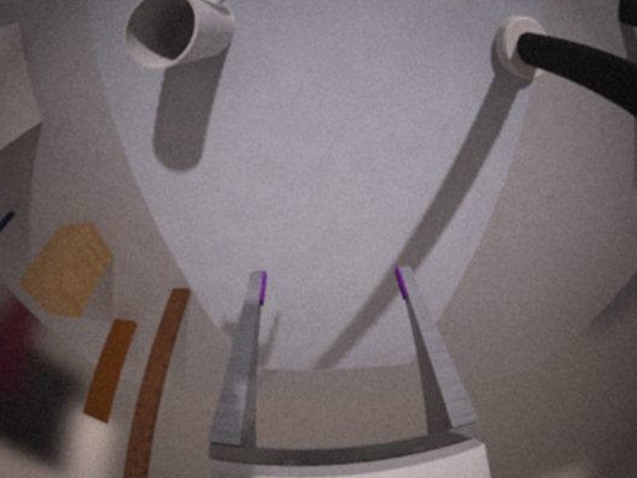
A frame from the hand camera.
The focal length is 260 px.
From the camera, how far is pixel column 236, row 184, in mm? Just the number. 377
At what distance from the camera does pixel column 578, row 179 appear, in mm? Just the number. 1028
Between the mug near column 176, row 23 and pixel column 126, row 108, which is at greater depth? pixel column 126, row 108
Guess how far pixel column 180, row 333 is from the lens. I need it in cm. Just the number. 214.4
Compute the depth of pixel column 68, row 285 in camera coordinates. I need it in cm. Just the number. 101.0
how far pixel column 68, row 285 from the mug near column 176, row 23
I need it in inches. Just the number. 61.7
